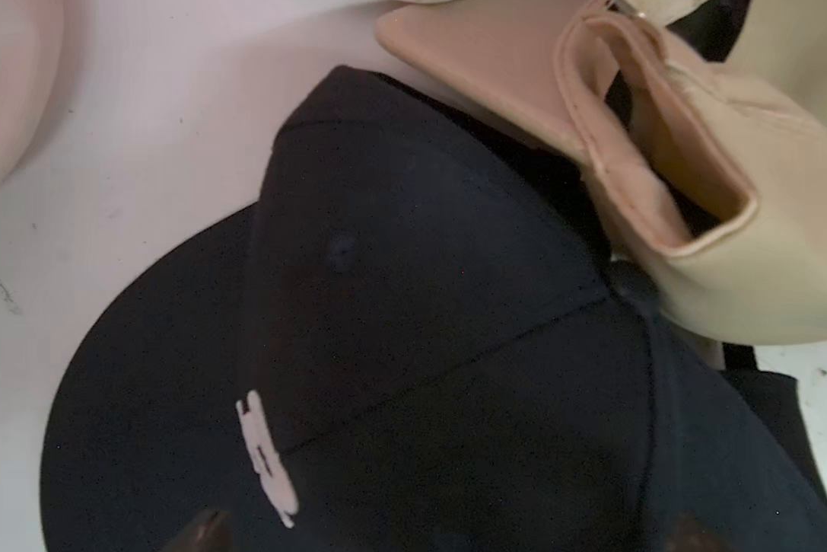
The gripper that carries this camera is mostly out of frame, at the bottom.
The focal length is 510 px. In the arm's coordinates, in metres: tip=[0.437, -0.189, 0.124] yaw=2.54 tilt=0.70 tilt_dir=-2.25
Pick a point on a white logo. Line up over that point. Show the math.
White logo: pixel (268, 461)
Spot straight below the gripper: (441, 528)
Gap right in the picture ≈ -0.040 m
Gap up in the picture ≈ 0.010 m
Picture right, in the arm's axes = (cos(yaw), sin(yaw)) = (cos(2.54), sin(2.54)) = (-0.824, 0.566)
Picture up, in the arm's axes = (-sin(yaw), cos(yaw)) = (-0.566, -0.824)
Move = gap right × picture right + gap up × picture up = -0.040 × (-0.824, 0.566) + 0.010 × (-0.566, -0.824) = (0.027, -0.031) m
New position = tip + move = (0.437, -0.189) + (0.027, -0.031) = (0.464, -0.220) m
Length of the move = √(0.027² + (-0.031)²) = 0.041 m
Lined up already (within 0.02 m)? 0.041 ≥ 0.02, so no
